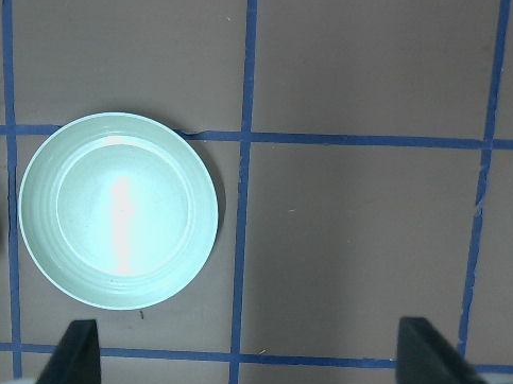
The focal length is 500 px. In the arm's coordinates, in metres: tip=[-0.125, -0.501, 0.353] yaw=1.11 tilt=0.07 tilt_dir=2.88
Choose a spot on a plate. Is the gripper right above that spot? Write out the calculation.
Plate: pixel (119, 198)
Spot straight below the gripper: (236, 198)
Error right in the image ≈ -0.119 m
Error up in the image ≈ 0.002 m
Image right, in the arm's axes = (cos(yaw), sin(yaw)) = (cos(1.11), sin(1.11)) = (0.445, 0.896)
Image up, in the arm's axes = (-sin(yaw), cos(yaw)) = (-0.896, 0.445)
Move = error right × image right + error up × image up = -0.119 × (0.445, 0.896) + 0.002 × (-0.896, 0.445) = (-0.055, -0.106) m
Goal = tip + move = (-0.125, -0.501) + (-0.055, -0.106) = (-0.180, -0.607) m
Length of the move = √((-0.055)² + (-0.106)²) = 0.119 m
Lined up (within 0.02 m)? 0.119 ≥ 0.02, so no
